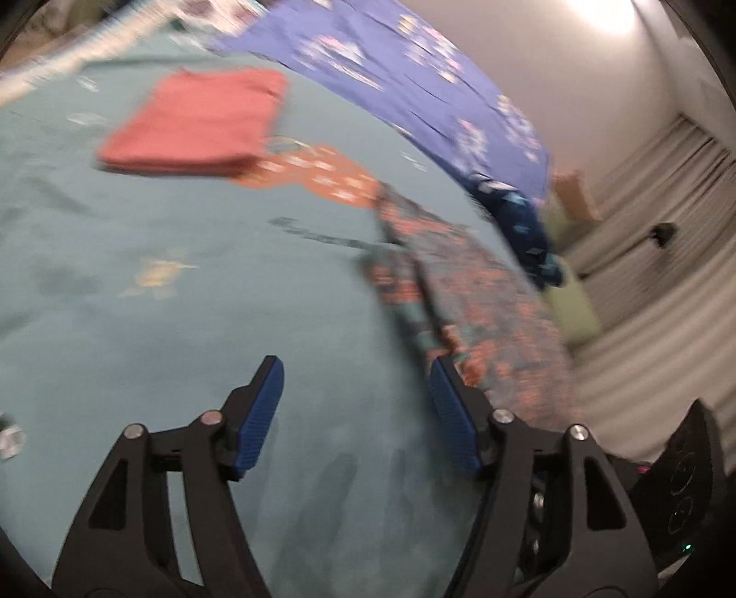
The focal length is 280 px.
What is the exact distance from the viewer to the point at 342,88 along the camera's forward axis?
608 millimetres

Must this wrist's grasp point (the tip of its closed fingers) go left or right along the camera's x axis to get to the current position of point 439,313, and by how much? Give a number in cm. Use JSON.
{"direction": "right", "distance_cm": 5.3}

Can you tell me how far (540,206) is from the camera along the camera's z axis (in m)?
1.193

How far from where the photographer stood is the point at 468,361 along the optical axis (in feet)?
0.522

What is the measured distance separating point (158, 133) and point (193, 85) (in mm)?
145

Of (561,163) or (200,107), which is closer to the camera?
(200,107)

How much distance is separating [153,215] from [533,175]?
153.3 centimetres

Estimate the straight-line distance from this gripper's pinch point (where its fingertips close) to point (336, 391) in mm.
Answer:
27

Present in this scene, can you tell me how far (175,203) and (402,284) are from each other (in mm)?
200

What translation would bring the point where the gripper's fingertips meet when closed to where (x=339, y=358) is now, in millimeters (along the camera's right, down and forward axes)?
(-9, 4, 29)

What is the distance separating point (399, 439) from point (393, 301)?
0.091 metres

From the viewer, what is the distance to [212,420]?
0.224 feet

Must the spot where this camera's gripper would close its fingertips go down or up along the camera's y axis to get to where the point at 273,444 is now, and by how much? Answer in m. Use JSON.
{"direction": "down", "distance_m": 0.040}

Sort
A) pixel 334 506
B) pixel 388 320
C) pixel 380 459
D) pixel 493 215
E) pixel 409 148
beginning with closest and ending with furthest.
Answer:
1. pixel 334 506
2. pixel 380 459
3. pixel 388 320
4. pixel 409 148
5. pixel 493 215

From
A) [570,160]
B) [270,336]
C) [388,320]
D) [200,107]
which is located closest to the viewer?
[270,336]

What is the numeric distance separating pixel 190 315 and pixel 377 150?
0.339 m

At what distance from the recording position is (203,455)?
5.5 centimetres

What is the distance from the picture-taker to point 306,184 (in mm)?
258

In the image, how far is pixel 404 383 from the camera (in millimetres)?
162

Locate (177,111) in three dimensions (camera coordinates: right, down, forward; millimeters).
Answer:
(-221, -223, 246)

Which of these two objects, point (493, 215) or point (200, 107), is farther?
point (493, 215)

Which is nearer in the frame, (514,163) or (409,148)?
(409,148)

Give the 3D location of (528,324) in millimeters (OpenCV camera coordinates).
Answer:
(245, 49, 347)

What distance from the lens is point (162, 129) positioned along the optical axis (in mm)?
224

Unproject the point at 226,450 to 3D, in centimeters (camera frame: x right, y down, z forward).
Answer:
(-3.4, 4.2, 6.1)

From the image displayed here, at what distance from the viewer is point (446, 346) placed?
16.6cm

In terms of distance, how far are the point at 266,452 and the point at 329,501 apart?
0.039 m
